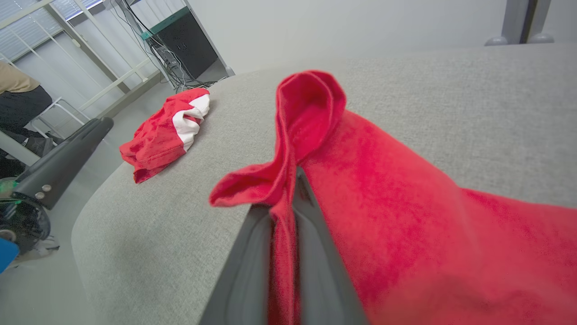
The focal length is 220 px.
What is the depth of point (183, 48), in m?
1.906
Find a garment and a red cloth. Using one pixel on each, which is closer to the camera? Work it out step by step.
Garment: at (163, 140), depth: about 31.6 cm
Red cloth: at (460, 254), depth: about 10.3 cm
Depths: 10.3 < 31.6
Closer to the camera: red cloth
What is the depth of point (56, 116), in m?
2.430
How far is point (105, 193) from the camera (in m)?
0.389
